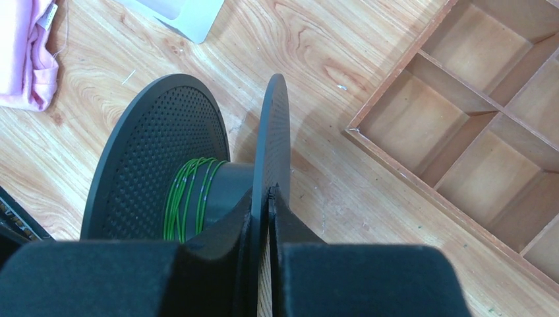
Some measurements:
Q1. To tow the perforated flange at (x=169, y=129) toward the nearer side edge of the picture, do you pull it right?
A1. no

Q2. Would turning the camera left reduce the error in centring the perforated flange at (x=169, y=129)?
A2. yes

